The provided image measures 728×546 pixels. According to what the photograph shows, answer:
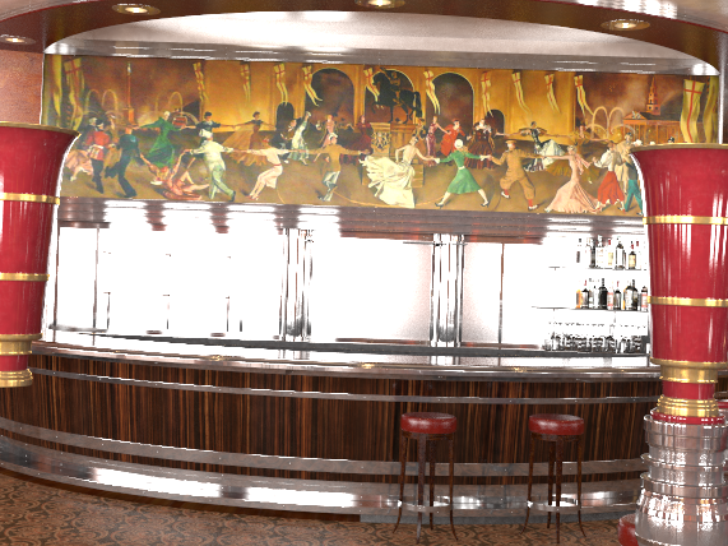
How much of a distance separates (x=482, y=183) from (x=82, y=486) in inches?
176

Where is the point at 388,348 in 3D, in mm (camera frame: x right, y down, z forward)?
(218, 682, 10209)

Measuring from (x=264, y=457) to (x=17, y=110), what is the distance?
182 inches

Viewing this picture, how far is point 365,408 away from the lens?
7.52m

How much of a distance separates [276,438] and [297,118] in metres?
3.83

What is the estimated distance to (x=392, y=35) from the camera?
10346 mm

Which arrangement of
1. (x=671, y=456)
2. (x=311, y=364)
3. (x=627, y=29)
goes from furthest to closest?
(x=627, y=29) → (x=311, y=364) → (x=671, y=456)

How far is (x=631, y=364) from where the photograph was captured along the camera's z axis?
26.3 feet

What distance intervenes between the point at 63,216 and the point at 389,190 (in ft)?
9.98

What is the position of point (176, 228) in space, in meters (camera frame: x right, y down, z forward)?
(-1.77, -0.42, 10.67)

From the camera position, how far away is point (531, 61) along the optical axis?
1036cm

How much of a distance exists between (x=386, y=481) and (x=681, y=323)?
4650 millimetres

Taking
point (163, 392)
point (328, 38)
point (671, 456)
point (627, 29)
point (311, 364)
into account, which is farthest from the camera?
point (328, 38)

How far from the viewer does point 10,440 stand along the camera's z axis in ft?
29.3

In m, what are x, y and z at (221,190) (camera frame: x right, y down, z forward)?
(-1.33, -0.76, 10.47)

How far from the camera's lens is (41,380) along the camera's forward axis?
845cm

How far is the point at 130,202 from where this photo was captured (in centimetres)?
1045

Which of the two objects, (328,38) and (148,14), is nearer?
(148,14)

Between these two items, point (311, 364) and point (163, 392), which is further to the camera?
point (163, 392)

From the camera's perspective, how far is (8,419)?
8862 mm

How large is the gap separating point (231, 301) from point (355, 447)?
3460mm

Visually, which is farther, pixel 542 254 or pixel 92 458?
pixel 542 254

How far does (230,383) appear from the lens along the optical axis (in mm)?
7638
